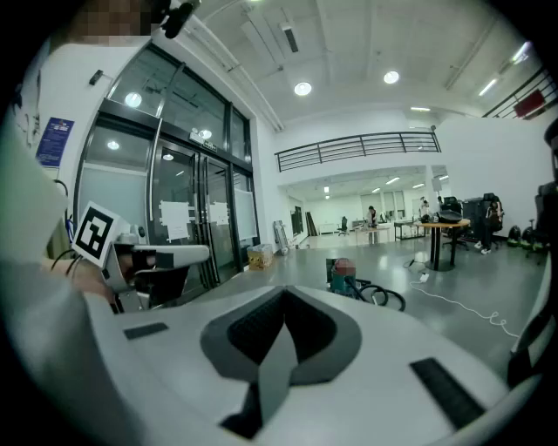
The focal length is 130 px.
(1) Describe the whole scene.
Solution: A wide fisheye view shows a bright, high-ceilinged indoor space with white walls and a railing along an upper level. Glass doors with dark frames stand on the left, and desks and equipment fill the background on the right. Gripper parts are in the foreground, and a black-and-white square marker is visible at the left.
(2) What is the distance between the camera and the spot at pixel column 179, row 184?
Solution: 1.72 m
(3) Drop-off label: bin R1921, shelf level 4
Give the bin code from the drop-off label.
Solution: R1921
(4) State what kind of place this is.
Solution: It is a large indoor workspace, like a lab or open office, with a smooth grey floor.
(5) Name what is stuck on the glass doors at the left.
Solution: White sheets of paper
